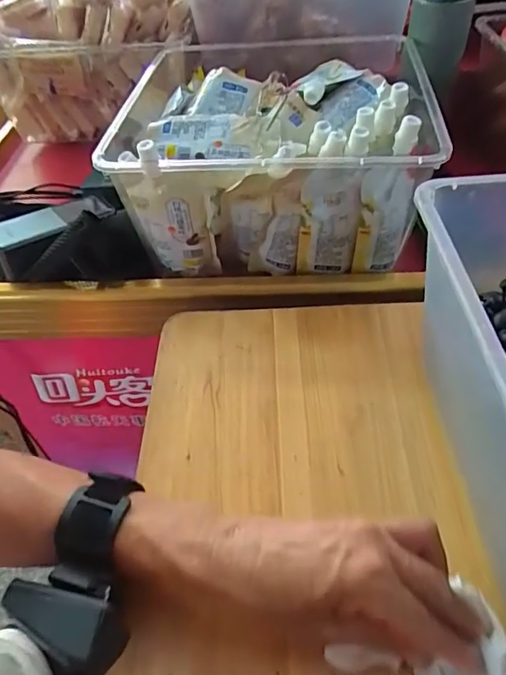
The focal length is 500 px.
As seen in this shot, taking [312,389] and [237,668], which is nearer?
[237,668]

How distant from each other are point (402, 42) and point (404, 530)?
548 millimetres

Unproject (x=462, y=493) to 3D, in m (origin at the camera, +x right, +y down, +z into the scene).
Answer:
(0.141, 0.105, 0.335)

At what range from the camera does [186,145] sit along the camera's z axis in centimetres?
47.4

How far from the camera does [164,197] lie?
45.1 centimetres

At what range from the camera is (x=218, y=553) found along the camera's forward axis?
0.837ft

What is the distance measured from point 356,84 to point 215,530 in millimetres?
437

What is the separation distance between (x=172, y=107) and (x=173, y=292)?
0.212 m

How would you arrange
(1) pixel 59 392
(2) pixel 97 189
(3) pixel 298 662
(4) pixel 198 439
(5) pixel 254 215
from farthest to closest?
1. (1) pixel 59 392
2. (2) pixel 97 189
3. (5) pixel 254 215
4. (4) pixel 198 439
5. (3) pixel 298 662

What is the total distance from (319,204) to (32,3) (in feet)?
1.638

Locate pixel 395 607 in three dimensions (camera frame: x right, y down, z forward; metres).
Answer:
(0.069, 0.132, 0.243)

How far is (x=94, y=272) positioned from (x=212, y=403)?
20.3 cm

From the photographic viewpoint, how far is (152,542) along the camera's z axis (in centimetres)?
26.1

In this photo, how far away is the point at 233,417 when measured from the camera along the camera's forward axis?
389mm

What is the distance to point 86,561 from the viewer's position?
0.901 feet

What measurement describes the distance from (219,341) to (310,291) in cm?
10.8

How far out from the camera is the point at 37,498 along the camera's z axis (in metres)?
0.289

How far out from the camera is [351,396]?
0.393m

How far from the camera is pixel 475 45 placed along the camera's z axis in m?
0.600

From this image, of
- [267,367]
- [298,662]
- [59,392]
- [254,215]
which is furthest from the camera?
[59,392]

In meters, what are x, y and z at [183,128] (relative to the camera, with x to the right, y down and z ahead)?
(-0.066, -0.199, 0.474)

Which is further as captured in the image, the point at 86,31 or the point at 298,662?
the point at 86,31

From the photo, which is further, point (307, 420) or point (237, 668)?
point (307, 420)
